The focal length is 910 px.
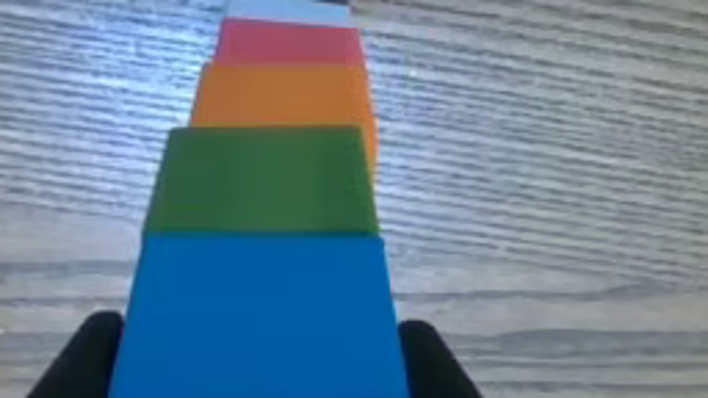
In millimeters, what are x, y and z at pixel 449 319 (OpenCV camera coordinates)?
(23, 29, 236)

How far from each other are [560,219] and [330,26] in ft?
0.279

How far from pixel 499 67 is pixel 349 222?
0.115 m

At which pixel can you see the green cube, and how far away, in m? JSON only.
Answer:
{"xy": [258, 183], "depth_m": 0.103}

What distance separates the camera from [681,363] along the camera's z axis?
248 mm

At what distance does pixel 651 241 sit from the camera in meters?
0.229

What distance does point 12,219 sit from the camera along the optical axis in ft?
0.702

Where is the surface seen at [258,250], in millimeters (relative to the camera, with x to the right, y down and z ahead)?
(-10, 5, 94)

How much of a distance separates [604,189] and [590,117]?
19 mm

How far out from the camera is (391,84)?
20.4 cm

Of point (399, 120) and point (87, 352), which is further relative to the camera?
point (399, 120)

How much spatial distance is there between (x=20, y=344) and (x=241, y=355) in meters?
0.170

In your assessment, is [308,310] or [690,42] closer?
[308,310]

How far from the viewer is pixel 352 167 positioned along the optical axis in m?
0.107

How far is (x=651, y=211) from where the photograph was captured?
0.738 ft

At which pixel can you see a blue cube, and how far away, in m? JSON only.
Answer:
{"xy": [258, 333], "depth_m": 0.084}

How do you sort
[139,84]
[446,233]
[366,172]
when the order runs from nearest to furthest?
[366,172], [139,84], [446,233]

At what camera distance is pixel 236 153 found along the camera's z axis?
0.108 meters

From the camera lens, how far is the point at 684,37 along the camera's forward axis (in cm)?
20.4
